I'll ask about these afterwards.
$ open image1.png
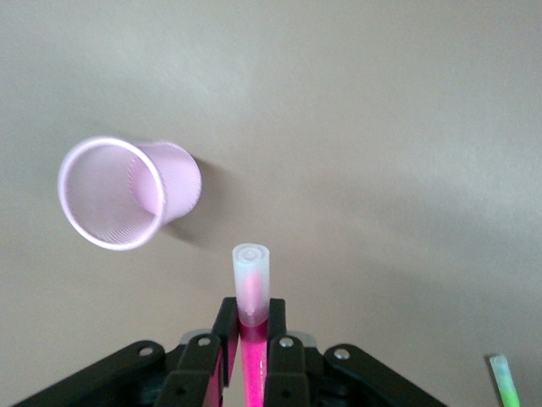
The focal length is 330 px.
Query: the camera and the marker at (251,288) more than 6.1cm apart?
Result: yep
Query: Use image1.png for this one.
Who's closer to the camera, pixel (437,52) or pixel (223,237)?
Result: The closer one is pixel (437,52).
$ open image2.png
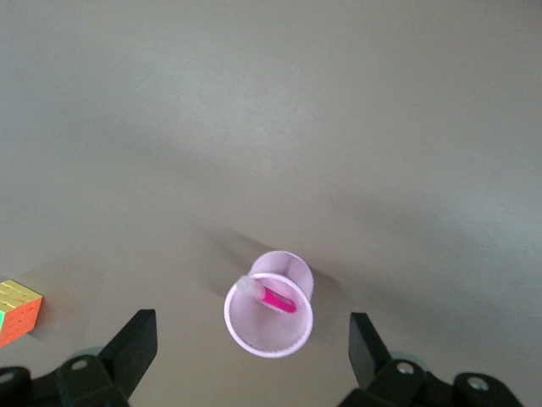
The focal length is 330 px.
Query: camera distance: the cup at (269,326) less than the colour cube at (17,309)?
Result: yep
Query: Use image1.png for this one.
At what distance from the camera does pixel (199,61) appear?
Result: 32.1cm or so.
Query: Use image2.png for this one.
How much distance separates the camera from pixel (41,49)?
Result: The camera is 43.2cm from pixel (41,49).
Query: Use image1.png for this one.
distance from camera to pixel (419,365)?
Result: Looks like 35.8cm.
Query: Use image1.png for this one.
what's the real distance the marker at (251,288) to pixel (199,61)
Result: ~26.0cm
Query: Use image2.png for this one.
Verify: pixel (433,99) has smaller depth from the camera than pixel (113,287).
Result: yep
